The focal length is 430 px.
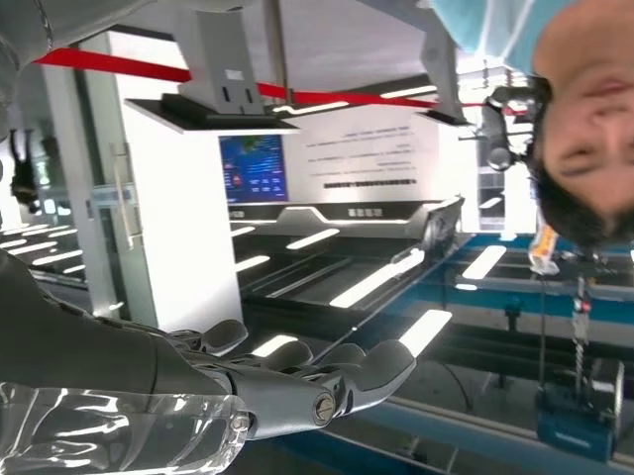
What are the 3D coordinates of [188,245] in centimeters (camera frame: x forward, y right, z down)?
(359.1, -110.0, 7.2)

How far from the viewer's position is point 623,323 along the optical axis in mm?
3526

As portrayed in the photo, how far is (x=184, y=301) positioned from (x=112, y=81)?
1.822 metres

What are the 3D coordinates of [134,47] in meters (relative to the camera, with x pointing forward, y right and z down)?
(3.100, -1.364, -1.416)

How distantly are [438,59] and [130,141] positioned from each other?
2.334 meters

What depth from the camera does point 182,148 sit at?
3512mm

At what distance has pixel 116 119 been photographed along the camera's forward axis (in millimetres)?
3143

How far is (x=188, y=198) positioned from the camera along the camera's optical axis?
357.6cm

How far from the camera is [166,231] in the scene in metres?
3.415

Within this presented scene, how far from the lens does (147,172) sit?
3.256 metres

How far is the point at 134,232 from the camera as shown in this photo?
3299 millimetres

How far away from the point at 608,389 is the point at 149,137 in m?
3.203

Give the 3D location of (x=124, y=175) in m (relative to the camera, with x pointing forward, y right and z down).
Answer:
(3.214, -1.493, -0.480)

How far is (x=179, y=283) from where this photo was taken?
3.524 metres

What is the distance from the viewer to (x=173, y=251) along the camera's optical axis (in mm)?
3479
